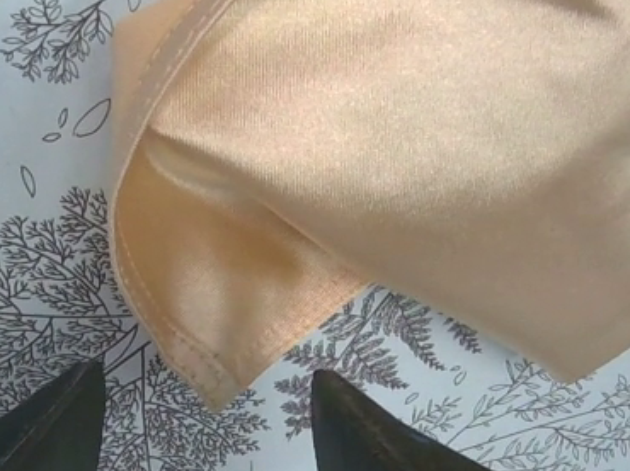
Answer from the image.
Relative to the camera, pixel (312, 257) sits at a depth of 163mm.
The real-world distance between pixel (554, 181) and pixel (487, 386) is approximately 91mm.
Of the pair pixel (133, 165) and pixel (554, 181), the one farther out is pixel (554, 181).
